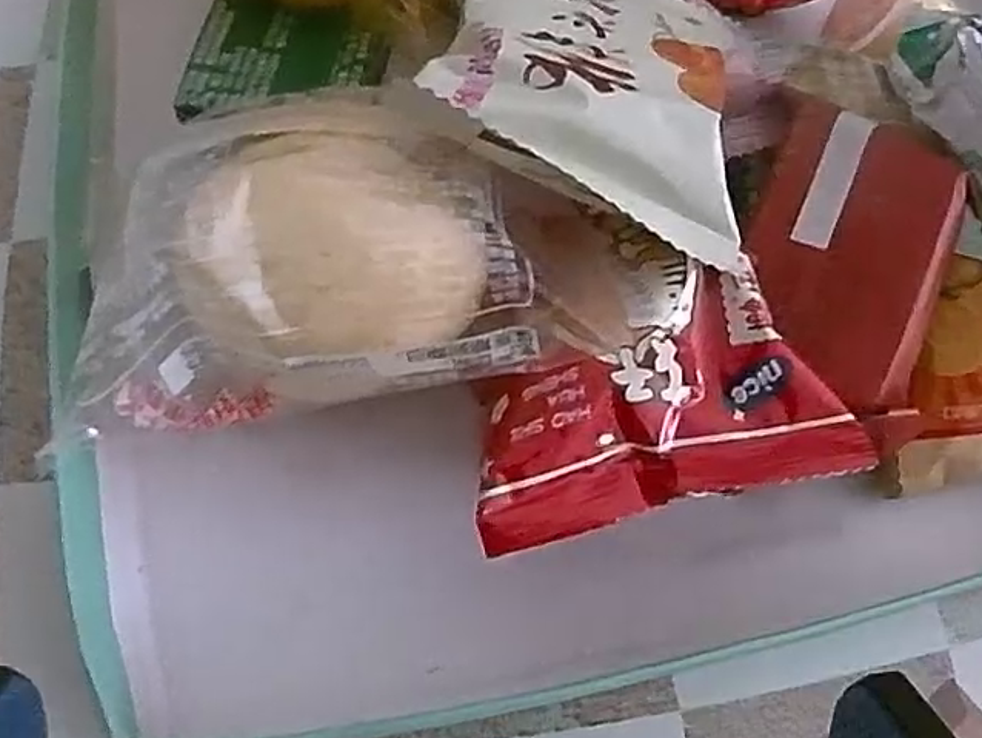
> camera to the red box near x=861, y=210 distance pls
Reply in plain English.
It's 17.1 cm away.
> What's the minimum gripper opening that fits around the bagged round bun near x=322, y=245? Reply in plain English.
5.0 cm or so.
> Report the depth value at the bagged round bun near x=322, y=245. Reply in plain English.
Looks like 14.5 cm.
